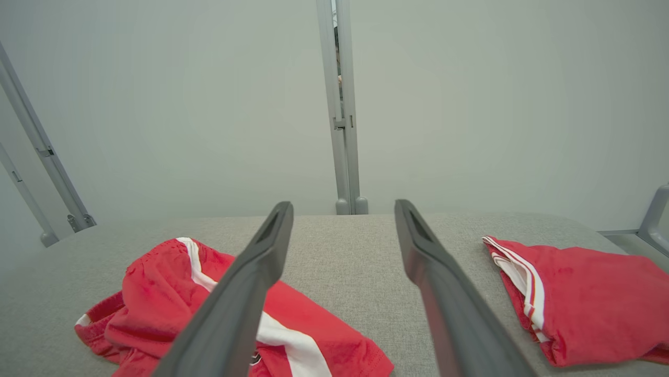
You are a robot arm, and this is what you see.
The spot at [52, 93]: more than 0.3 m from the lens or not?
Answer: yes
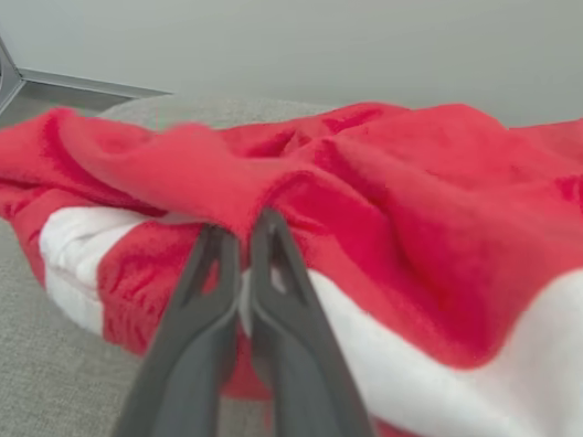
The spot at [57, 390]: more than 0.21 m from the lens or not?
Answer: no
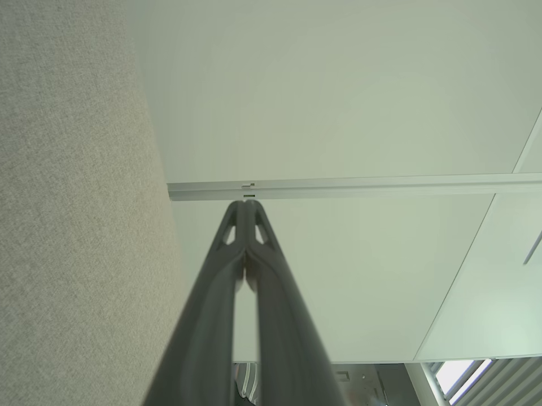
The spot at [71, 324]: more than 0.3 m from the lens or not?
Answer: no
